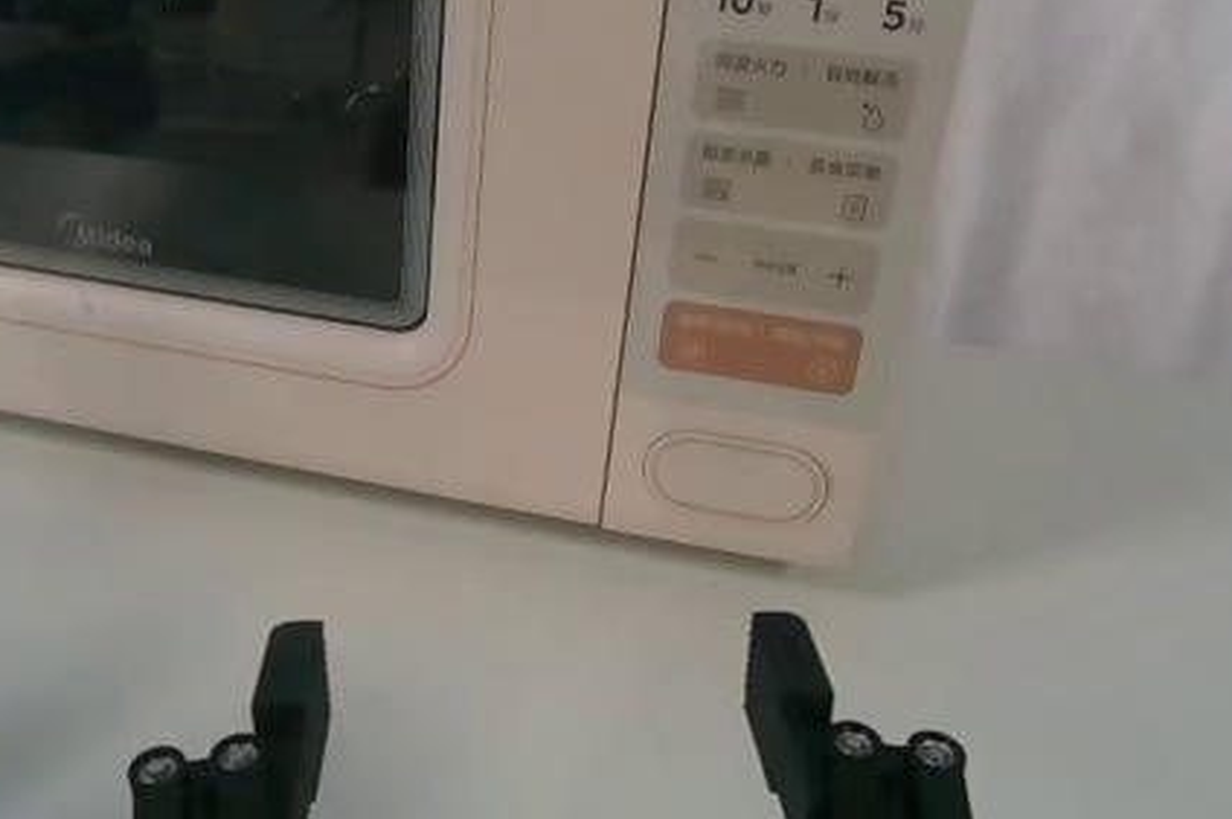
How long is the cream pill-shaped button seen at (733, 477), as best you can tell? No need to be exact. -> 57 millimeters.
How far off is the cream pill-shaped button seen at (733, 477) from whoever took this picture? No need to be exact. -> 361 millimeters.
